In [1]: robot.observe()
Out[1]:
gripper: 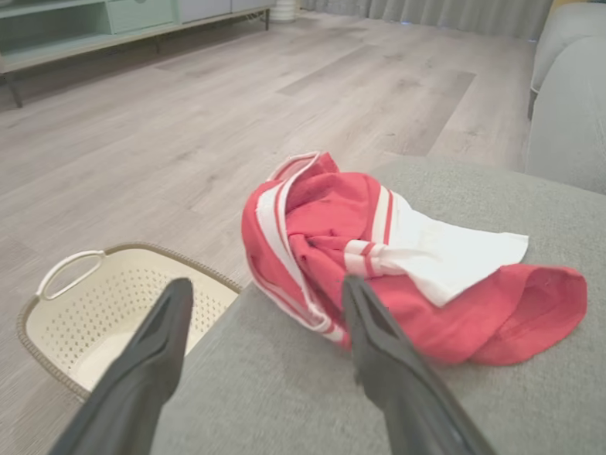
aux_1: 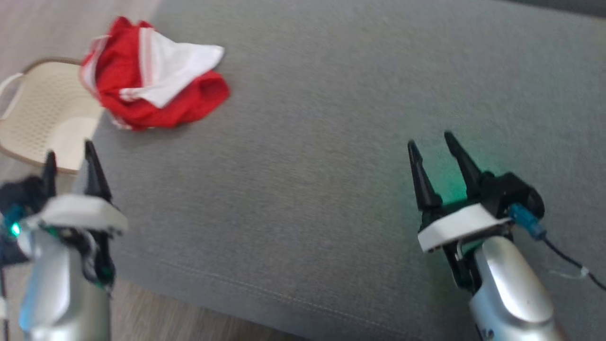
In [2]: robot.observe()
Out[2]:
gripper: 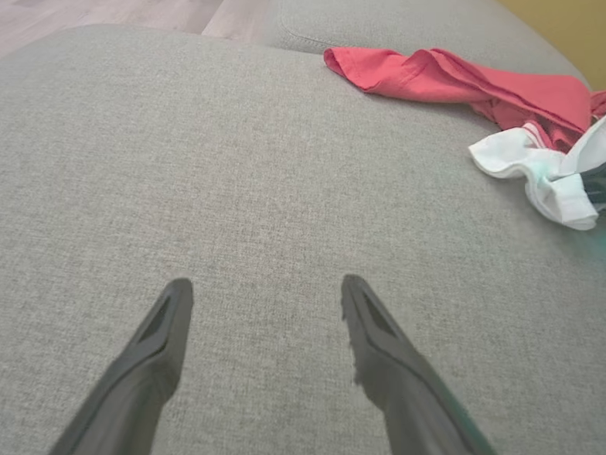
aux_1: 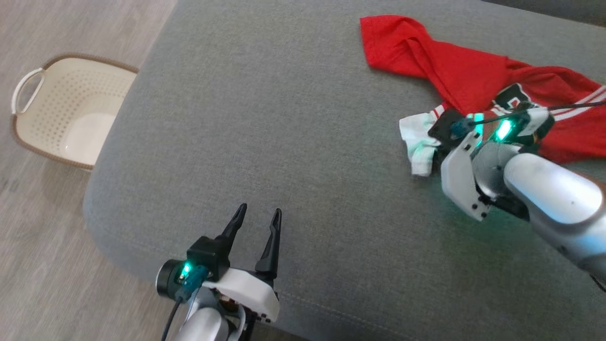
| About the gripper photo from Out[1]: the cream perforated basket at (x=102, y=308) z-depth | 0.582 m |
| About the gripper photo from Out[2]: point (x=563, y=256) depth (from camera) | 0.222 m |
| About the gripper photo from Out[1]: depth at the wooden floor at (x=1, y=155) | 1.115 m |
